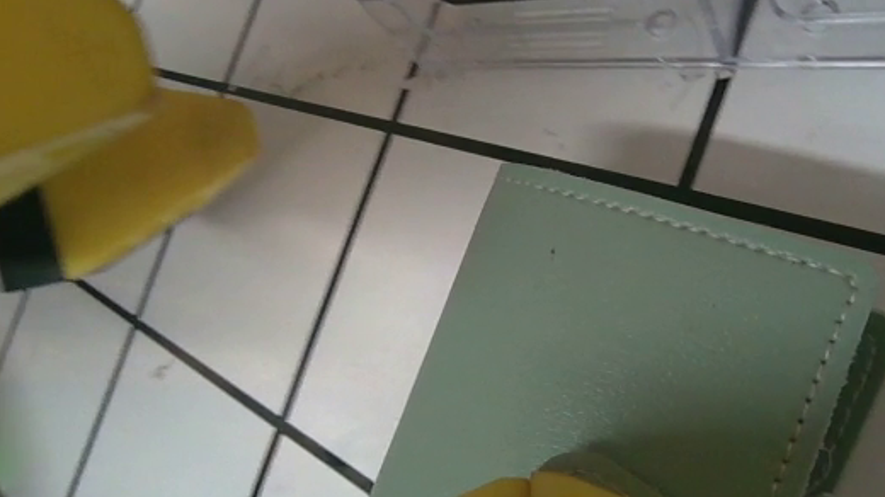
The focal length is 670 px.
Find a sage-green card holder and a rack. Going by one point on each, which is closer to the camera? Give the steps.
Sage-green card holder: pixel (707, 351), depth ~ 9.7 cm
Rack: pixel (683, 19), depth ~ 16.6 cm
Compare the depths: 9.7 < 16.6
Closer: sage-green card holder
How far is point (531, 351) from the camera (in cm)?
11.2
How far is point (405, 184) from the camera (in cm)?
20.5
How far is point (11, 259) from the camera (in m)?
0.173
